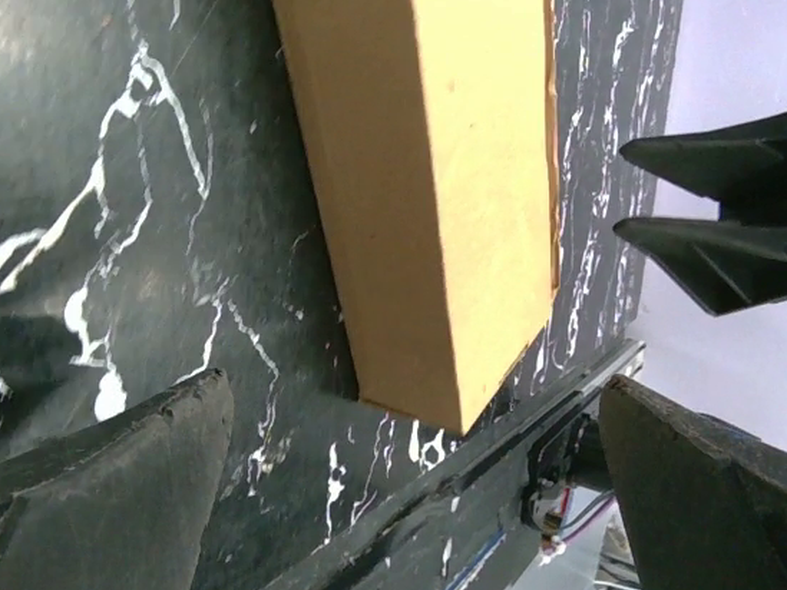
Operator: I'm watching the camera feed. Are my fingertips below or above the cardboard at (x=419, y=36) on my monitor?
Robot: In the image, the fingertips are below the cardboard at (x=419, y=36).
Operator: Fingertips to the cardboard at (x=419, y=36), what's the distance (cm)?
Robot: The cardboard at (x=419, y=36) is 9.2 cm away.
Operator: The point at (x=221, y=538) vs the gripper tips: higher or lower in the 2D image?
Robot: In the 2D image, the point at (x=221, y=538) appears lower than the gripper tips.
